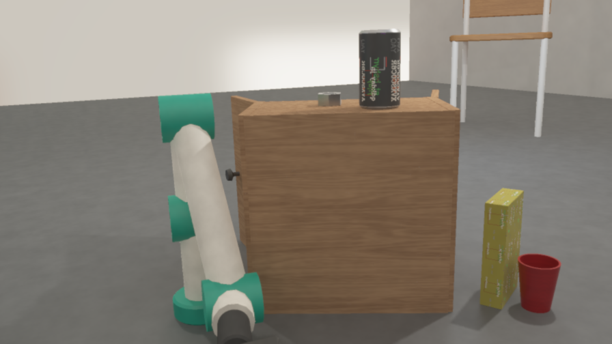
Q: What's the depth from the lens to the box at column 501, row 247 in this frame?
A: Around 84.9 cm.
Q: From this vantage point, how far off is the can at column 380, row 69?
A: Around 80.5 cm.
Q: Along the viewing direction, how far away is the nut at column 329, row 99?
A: Around 88.5 cm.
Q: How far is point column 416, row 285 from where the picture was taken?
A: Around 85.8 cm.
